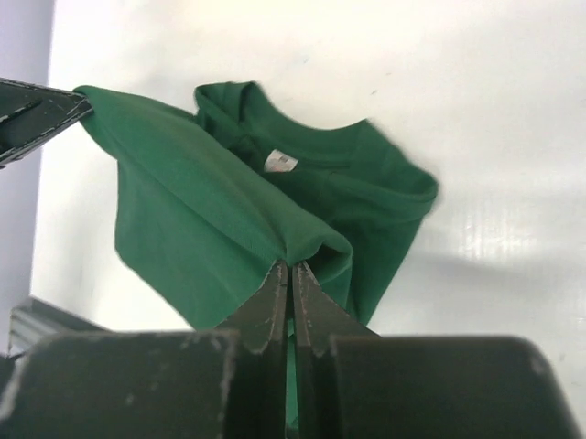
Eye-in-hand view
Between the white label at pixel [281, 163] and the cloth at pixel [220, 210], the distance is sixteen centimetres.
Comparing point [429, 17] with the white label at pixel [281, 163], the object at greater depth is the white label at pixel [281, 163].
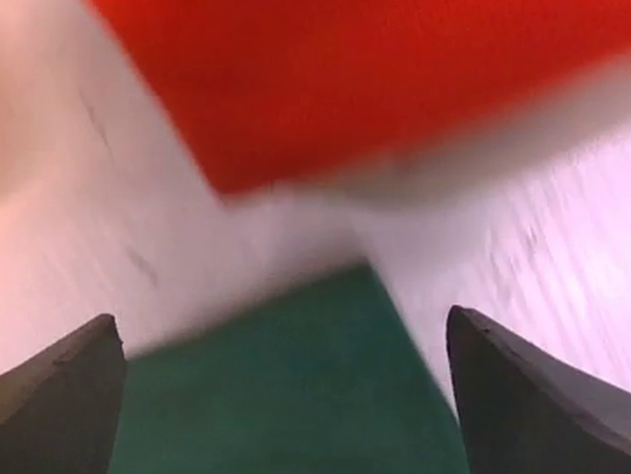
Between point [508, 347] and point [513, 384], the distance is one centimetre.
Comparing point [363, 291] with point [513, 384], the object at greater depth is point [363, 291].
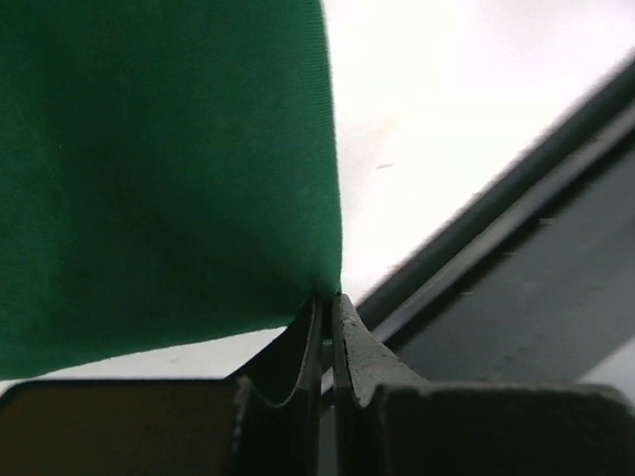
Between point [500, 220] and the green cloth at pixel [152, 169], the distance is fourteen centimetres.
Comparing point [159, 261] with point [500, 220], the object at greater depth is point [500, 220].
